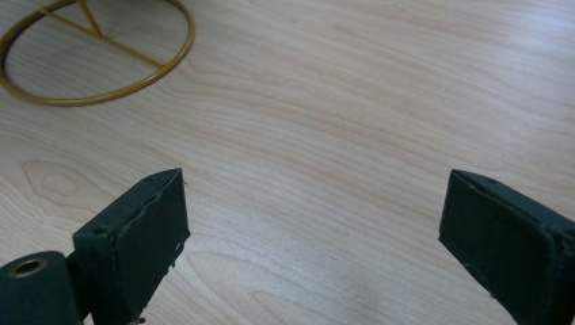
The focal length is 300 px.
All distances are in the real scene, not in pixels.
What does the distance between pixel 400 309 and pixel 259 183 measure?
3.99 inches

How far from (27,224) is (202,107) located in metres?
0.124

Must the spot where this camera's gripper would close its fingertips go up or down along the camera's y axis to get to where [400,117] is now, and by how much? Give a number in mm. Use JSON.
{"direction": "up", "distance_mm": 38}

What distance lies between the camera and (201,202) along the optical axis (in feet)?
0.575

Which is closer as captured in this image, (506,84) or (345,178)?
(345,178)

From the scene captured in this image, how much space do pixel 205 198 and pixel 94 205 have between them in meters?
0.066

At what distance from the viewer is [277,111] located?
8.30 inches

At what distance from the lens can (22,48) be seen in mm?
252

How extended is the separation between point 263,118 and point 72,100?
0.456ft

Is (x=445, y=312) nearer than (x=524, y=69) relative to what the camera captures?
Yes

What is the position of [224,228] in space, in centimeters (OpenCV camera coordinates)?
(-3.5, 3.7, 16.7)

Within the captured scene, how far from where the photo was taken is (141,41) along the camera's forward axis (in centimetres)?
25.7

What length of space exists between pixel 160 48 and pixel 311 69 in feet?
0.429

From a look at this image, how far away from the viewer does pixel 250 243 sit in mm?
163

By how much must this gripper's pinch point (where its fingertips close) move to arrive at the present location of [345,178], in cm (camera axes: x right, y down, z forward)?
(2.7, 0.3, 7.1)

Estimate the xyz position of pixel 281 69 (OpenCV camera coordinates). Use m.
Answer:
(-0.004, -0.074, 0.235)

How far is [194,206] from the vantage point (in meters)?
0.174

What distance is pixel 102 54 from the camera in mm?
246

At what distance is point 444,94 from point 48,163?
0.914ft

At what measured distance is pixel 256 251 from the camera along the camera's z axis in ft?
0.526

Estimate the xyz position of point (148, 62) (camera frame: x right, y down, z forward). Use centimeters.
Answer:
(-11.3, -8.1, 23.9)

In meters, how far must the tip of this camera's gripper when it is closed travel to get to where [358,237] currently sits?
0.070

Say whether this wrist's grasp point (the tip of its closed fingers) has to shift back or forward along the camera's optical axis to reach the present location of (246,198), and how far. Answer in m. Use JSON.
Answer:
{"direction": "forward", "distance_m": 0.064}

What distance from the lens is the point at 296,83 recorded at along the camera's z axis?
0.743 feet

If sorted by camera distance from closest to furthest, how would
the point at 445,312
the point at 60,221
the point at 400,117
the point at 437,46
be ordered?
1. the point at 445,312
2. the point at 60,221
3. the point at 400,117
4. the point at 437,46

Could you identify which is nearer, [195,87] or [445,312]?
[445,312]

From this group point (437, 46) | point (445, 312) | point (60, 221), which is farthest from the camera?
point (437, 46)
